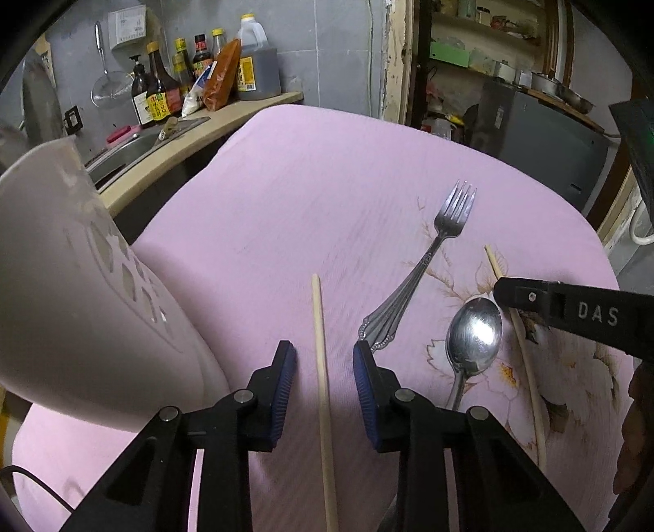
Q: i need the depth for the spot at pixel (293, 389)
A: 11.5 cm.
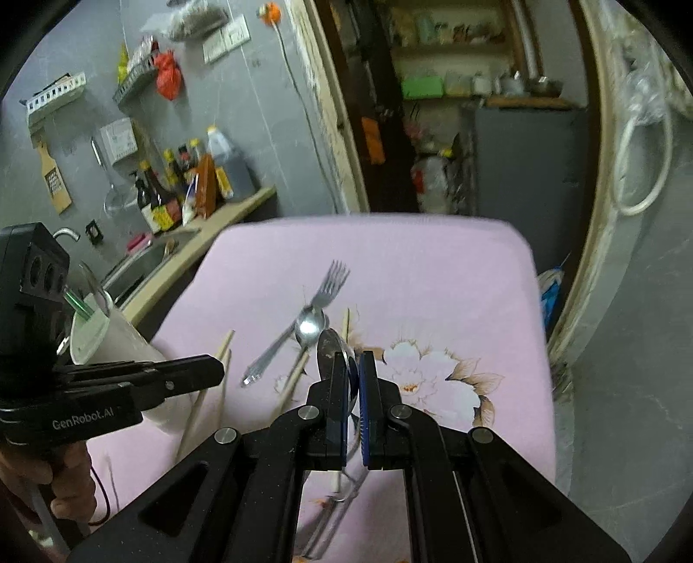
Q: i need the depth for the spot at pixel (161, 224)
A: 71.4 cm.
